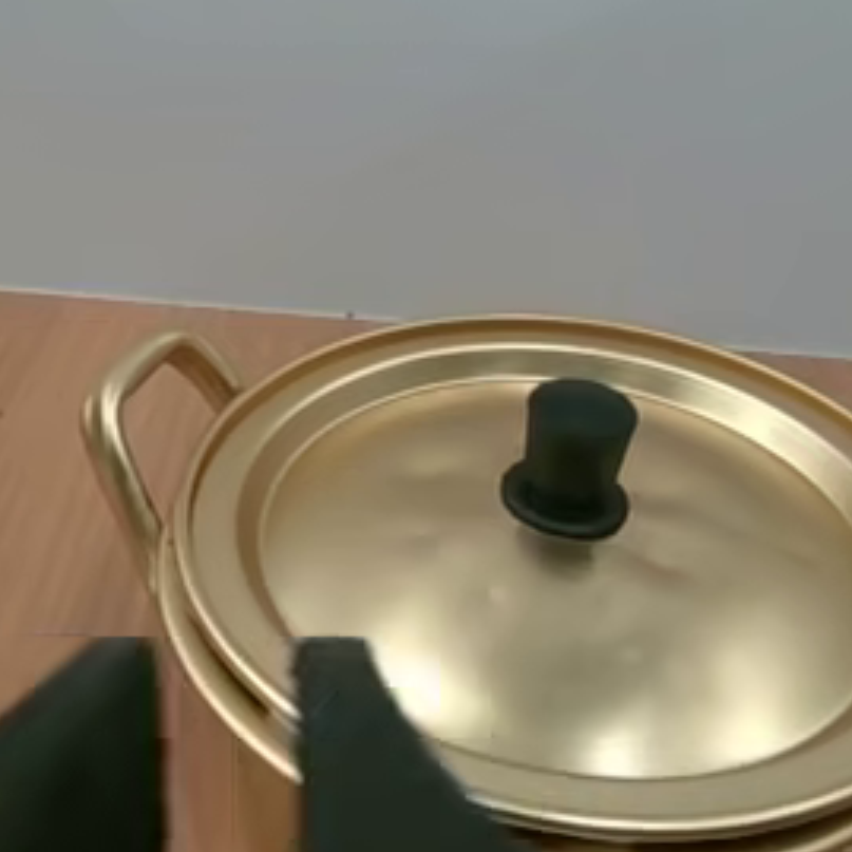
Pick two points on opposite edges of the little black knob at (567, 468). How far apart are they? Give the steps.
Real size ≈ 3.1 cm
Endpoints: (559, 535), (578, 381)
Apparent size = √((578 − 559)² + (535 − 381)²) = 155 px
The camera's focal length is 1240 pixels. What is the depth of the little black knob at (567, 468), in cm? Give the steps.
Depth = focal length × real size / apparent size = 1240 × 3.1 / 155 = 24.8 cm
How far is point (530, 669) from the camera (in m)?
0.222
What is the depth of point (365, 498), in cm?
26.6
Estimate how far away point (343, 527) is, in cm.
25.8
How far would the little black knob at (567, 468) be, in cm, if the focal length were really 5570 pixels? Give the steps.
Depth = focal length × real size / apparent size = 5570 × 3.1 / 155 = 111.4 cm
